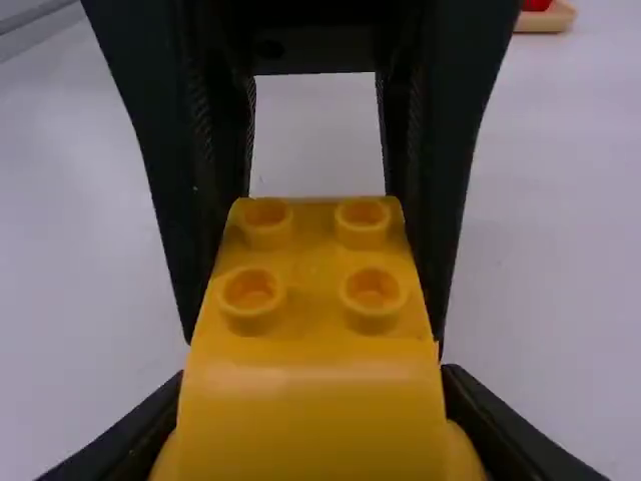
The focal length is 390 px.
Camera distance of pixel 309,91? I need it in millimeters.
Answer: Depth: 266 mm.
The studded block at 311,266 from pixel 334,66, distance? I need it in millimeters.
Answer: They're about 73 mm apart.
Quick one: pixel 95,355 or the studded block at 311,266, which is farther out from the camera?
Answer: Pixel 95,355 is further.
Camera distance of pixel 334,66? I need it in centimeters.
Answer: Looks like 11.3 cm.
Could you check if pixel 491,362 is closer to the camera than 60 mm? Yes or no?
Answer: No.
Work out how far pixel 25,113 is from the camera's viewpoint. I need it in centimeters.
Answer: Its depth is about 24.4 cm.
